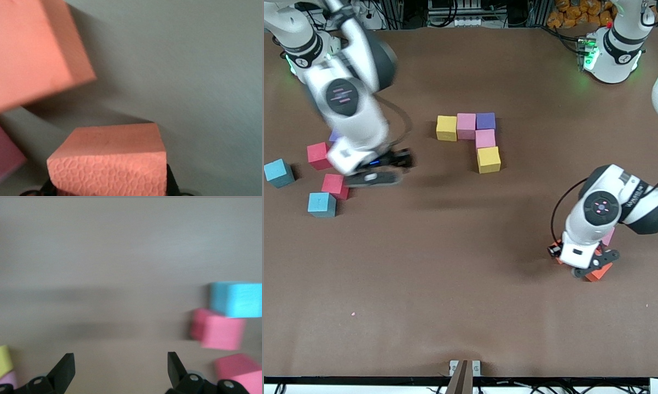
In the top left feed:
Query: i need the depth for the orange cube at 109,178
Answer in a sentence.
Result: It's 11.9 cm away.
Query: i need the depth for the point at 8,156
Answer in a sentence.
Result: It's 17.3 cm away.
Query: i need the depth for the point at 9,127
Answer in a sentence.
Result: It's 18.7 cm away.
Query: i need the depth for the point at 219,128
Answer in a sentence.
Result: It's 18.1 cm away.
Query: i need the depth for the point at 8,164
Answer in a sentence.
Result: It's 16.9 cm away.
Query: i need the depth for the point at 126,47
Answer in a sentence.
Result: It's 17.7 cm away.
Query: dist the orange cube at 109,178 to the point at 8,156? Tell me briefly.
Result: Roughly 9.4 cm.
